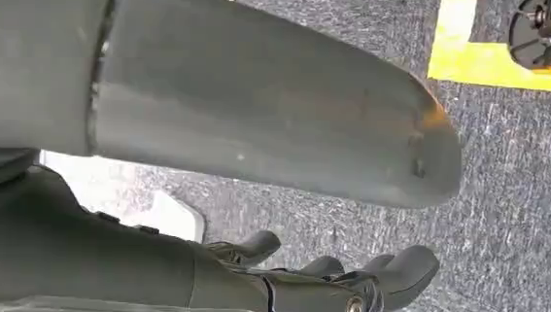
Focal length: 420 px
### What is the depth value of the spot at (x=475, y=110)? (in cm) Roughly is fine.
58 centimeters.

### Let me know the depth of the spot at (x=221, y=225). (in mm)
1034 millimeters.

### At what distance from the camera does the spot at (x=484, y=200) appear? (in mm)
568 millimeters.

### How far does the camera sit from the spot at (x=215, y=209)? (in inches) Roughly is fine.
42 inches.

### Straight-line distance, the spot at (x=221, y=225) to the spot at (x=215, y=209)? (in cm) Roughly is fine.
4 centimeters.

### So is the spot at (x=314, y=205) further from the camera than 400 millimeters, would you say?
Yes.

